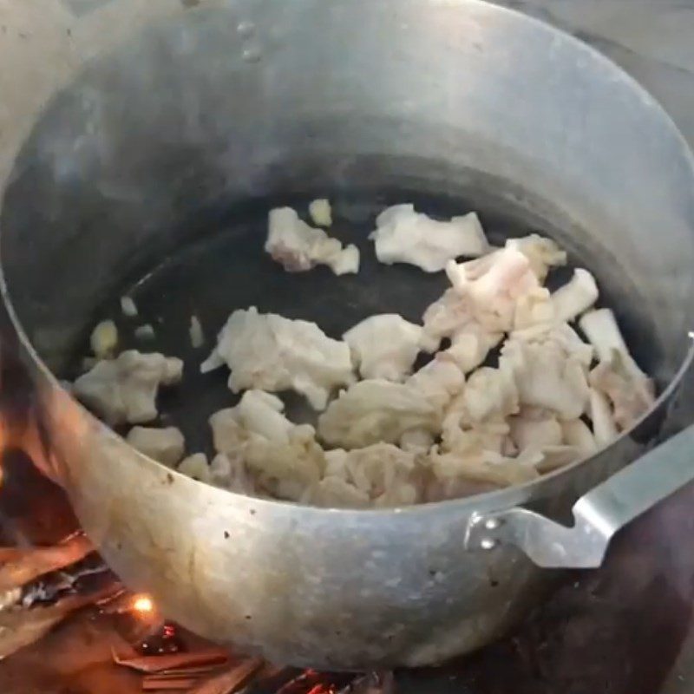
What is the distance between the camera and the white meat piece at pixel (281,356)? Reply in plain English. In camera coordinates, the white meat piece at pixel (281,356) has a depth of 0.848 m.
